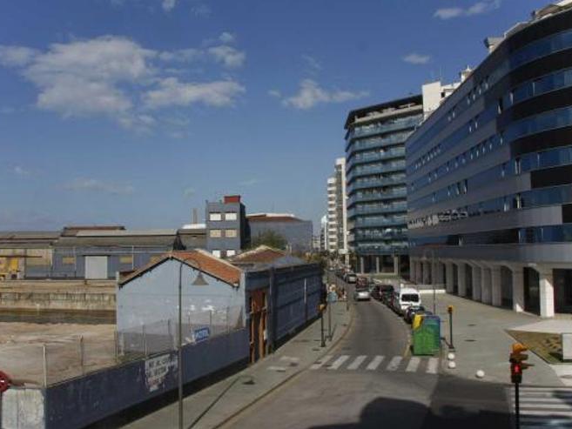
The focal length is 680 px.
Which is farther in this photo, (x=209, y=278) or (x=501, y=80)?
(x=501, y=80)

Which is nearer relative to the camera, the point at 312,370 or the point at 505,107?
the point at 312,370

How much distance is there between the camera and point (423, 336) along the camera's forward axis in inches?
1589

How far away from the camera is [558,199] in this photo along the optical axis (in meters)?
56.0

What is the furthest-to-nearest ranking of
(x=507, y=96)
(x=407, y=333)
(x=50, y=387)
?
(x=507, y=96)
(x=407, y=333)
(x=50, y=387)

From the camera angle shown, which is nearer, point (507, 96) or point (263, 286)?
point (263, 286)

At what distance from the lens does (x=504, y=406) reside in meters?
26.7

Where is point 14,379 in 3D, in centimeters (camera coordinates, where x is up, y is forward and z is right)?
(-533, 2145, -874)

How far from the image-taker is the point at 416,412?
2557 cm

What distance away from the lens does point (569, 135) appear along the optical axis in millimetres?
55154

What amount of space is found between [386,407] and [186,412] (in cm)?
761

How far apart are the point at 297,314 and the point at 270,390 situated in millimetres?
21886

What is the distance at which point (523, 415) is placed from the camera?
82.3 feet

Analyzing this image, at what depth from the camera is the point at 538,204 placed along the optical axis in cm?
5815

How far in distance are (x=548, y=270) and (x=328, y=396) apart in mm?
36707

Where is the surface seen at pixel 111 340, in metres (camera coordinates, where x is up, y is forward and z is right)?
(-7.47, 39.67, -10.29)

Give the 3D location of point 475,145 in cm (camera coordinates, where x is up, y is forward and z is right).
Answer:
(745, 7480, 2053)

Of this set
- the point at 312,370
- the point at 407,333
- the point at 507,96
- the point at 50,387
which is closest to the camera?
the point at 50,387

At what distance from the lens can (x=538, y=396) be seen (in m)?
28.7

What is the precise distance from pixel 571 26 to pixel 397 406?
40309 mm

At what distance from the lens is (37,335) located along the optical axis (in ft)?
175

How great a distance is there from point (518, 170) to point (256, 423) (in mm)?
44537

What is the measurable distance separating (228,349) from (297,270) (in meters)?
19.3
